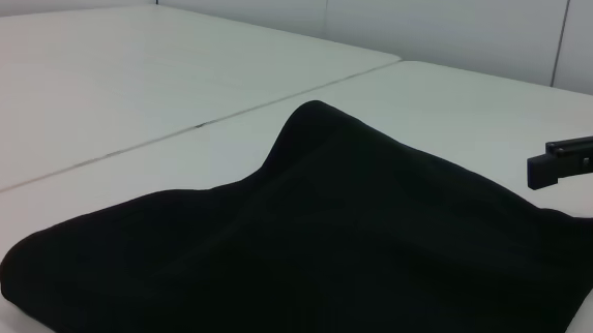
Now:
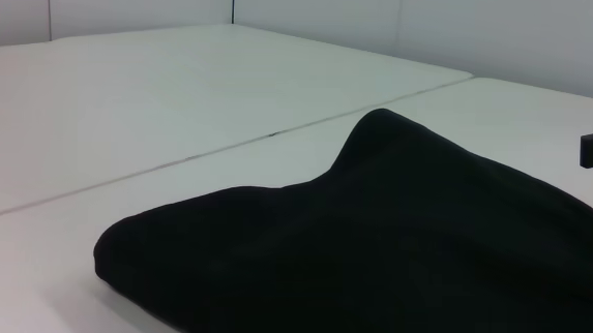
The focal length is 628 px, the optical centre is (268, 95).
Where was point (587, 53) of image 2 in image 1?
[509, 36]
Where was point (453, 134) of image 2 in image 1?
[384, 121]
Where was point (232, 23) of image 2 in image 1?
[156, 4]
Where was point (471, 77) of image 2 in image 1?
[399, 60]
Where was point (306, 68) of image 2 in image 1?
[235, 52]
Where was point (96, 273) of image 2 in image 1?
[3, 295]
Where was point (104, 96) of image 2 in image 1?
[15, 86]
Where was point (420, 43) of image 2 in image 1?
[349, 26]
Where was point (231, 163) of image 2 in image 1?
[156, 159]
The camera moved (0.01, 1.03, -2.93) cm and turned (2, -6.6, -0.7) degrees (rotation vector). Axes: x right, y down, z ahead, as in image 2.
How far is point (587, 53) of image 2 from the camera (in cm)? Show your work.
Match in image 1: (509, 36)
Lens distortion: small
With the camera's turn undone = (509, 36) rotated by (-2, 6.6, 0.7) degrees = (596, 59)
Shift in x = 596 - 587 = 9 px, too small to triangulate
Estimated depth ≈ 89.4 cm
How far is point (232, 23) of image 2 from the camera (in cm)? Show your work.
Match in image 1: (156, 4)
Lens distortion: small
With the camera's turn undone = (156, 4) rotated by (-2, 6.6, 0.7) degrees = (231, 26)
Shift in y = 26 - 23 = 3 px, too small to triangulate
Estimated depth ≈ 131.6 cm
